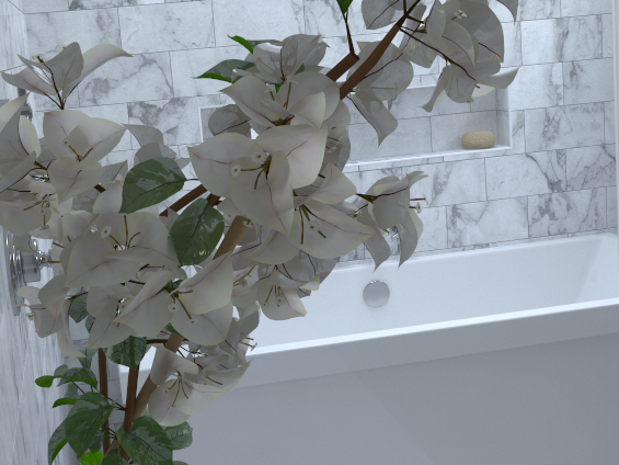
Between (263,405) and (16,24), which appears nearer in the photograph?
(263,405)

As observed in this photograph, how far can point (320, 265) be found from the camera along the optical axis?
0.59 meters

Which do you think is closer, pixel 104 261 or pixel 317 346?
pixel 104 261

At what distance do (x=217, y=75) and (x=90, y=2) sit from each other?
529cm

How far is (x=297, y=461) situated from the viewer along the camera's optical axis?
4114 millimetres

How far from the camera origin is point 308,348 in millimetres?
4252

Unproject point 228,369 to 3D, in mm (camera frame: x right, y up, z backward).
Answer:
(-56, -95, -677)

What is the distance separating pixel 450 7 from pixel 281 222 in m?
0.15

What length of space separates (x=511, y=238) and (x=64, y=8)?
284cm

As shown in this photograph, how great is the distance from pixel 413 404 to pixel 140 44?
2.66 meters

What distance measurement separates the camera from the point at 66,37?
5.51m

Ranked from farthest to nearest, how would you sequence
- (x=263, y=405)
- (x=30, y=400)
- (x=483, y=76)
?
(x=263, y=405)
(x=30, y=400)
(x=483, y=76)

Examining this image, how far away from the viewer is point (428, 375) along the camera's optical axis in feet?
13.4

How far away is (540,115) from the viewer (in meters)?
5.09

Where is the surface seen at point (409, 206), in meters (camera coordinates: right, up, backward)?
(0.05, 0.01, -0.50)

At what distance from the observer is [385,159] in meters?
5.15

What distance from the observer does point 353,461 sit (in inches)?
159

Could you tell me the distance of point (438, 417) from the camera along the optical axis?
158 inches

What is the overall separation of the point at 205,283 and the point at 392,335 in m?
3.70

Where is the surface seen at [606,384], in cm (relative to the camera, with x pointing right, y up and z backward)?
(117, -60, -394)

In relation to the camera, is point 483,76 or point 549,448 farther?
point 549,448

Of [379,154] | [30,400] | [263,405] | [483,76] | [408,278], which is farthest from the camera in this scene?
[379,154]

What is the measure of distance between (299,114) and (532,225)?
459 cm
